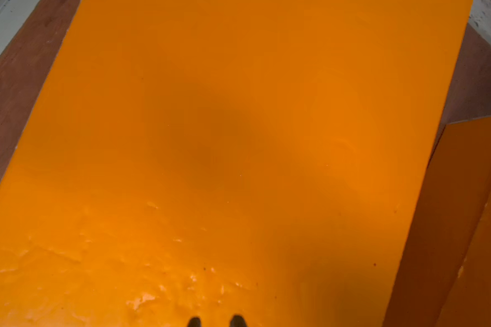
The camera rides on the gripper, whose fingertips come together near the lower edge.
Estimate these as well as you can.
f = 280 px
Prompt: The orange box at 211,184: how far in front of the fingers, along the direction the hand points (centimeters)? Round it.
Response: 8

